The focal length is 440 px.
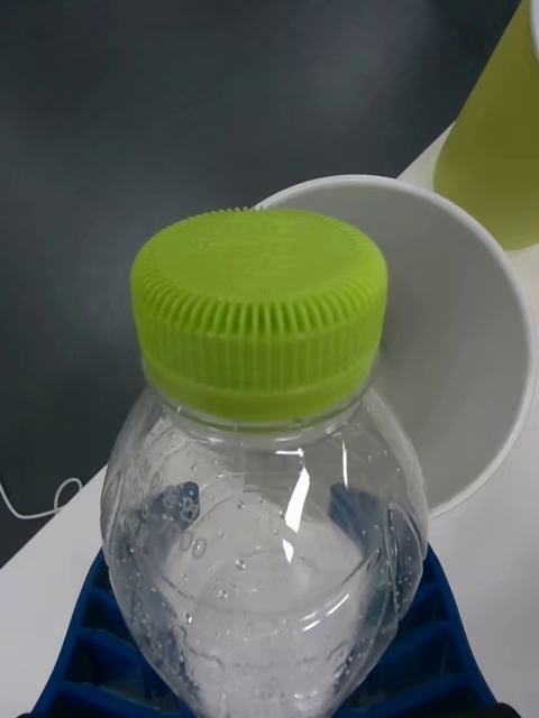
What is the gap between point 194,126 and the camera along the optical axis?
1.222 m

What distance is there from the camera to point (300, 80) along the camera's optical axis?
1231mm

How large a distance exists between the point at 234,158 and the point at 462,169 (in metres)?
0.937

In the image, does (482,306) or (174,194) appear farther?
(174,194)

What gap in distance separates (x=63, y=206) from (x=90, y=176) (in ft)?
0.367

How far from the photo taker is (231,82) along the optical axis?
122.8 cm

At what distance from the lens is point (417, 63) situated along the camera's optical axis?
122.7 cm

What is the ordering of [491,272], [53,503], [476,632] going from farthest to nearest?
[53,503] → [476,632] → [491,272]

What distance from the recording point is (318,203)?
0.888 ft

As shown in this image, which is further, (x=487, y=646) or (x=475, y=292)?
(x=487, y=646)

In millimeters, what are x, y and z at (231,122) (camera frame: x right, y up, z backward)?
(-101, 666, -1223)

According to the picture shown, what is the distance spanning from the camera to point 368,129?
1225 millimetres

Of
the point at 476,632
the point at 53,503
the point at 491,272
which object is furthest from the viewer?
the point at 53,503

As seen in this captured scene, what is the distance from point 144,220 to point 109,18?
58.3 cm

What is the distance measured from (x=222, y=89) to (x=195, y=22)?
0.686 feet

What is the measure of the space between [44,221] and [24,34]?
20.35 inches

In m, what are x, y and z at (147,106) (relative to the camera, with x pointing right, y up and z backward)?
(-0.336, 0.713, -1.221)

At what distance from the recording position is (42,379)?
3.898ft

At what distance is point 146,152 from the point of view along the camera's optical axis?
121.6 centimetres

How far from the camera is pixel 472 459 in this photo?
26.2 centimetres

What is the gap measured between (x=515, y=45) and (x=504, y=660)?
0.558 metres

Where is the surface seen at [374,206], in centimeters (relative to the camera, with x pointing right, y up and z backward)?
(6.7, 9.7, -27.6)

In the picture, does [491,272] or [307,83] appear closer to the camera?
[491,272]
